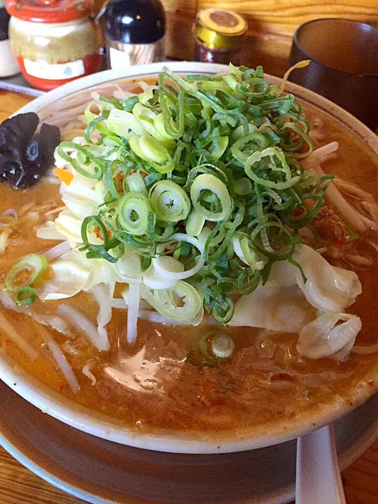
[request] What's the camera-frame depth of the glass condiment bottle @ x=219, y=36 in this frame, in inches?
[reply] The glass condiment bottle @ x=219, y=36 sits 19.8 in from the camera.
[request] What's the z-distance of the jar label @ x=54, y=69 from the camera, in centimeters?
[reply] The camera sees the jar label @ x=54, y=69 at a depth of 51.5 cm.
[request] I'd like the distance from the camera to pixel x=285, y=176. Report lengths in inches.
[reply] In camera coordinates, pixel x=285, y=176 has a depth of 13.1 in.
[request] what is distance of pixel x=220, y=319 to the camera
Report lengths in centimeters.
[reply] The estimated depth of pixel x=220, y=319 from the camera is 33.7 cm.
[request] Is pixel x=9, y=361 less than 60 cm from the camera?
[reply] Yes.
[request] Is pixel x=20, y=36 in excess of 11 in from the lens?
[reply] Yes.
